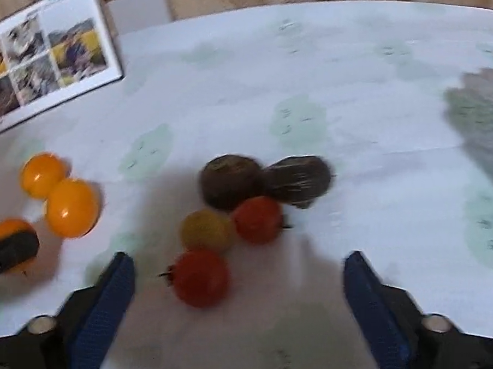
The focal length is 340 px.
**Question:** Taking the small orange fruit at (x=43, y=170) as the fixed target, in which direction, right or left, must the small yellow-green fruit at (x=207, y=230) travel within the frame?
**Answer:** Left

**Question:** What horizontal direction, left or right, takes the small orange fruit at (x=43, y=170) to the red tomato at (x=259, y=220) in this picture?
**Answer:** Right

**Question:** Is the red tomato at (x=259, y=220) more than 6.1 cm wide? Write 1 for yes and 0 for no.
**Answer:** 0

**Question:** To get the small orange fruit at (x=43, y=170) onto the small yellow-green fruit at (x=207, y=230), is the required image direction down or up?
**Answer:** Down

